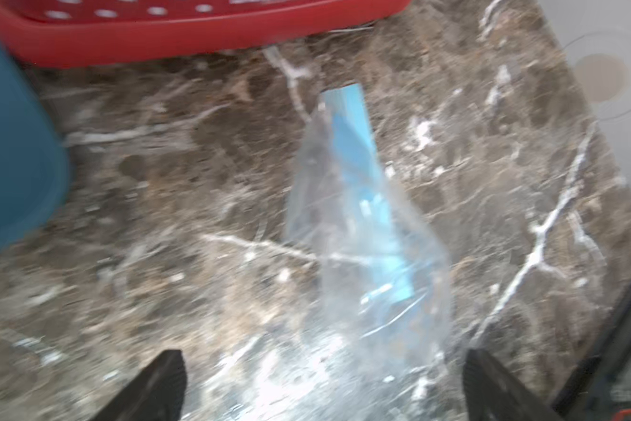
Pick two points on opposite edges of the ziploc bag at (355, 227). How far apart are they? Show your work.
True span ≈ 19.9 cm
Edges: (305, 130), (427, 364)
Span in the image = sqrt((427 - 305)^2 + (364 - 130)^2) = 264 px
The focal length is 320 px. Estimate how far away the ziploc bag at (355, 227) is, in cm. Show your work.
Depth = focal length * true span / span in the image = 320 * 19.9 / 264 = 24.1 cm
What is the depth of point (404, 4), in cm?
25.6
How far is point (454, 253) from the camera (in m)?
0.28
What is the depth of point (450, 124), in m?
0.29
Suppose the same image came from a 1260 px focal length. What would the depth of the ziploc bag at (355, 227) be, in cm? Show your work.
Depth = focal length * true span / span in the image = 1260 * 19.9 / 264 = 95.0 cm
